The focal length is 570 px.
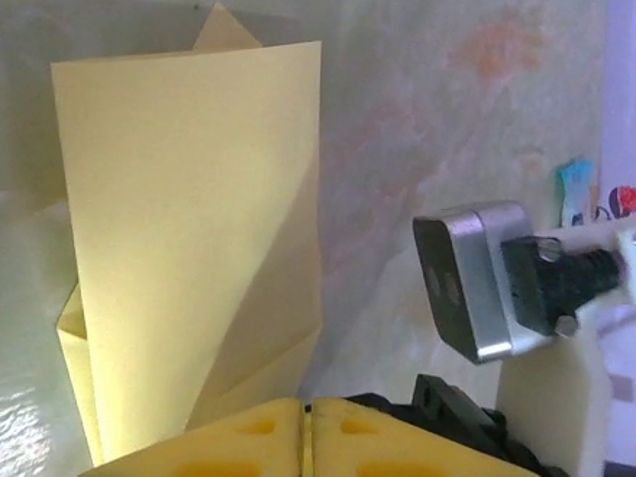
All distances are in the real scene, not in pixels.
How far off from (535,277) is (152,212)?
0.307 feet

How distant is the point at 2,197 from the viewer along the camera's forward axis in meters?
0.117

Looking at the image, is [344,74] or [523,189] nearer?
[344,74]

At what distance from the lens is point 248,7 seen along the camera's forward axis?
0.552ft

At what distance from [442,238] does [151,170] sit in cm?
7.9

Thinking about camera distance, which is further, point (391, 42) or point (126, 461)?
point (391, 42)

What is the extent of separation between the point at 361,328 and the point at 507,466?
0.170 meters

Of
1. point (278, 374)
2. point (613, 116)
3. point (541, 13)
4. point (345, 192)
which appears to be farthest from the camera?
point (613, 116)

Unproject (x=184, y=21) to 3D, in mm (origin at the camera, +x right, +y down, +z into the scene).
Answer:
(-36, -59, 149)

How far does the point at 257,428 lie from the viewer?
81 mm

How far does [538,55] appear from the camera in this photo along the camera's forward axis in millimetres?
396

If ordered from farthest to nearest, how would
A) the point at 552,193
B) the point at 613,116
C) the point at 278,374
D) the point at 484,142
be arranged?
the point at 613,116 > the point at 552,193 > the point at 484,142 > the point at 278,374

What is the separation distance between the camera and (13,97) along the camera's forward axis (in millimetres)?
117

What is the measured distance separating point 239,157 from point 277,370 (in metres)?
0.079

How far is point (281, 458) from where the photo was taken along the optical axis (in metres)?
0.071

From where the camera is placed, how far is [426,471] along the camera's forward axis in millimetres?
72

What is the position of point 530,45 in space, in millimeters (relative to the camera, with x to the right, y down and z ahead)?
(144, -131, 383)

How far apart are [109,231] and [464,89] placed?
22.6 cm

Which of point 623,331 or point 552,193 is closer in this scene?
point 552,193

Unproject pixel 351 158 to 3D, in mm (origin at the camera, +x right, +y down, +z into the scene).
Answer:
(13, -31, 221)

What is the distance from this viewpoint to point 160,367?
0.492 ft

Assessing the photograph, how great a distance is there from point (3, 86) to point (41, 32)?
0.049ft

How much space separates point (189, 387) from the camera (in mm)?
161
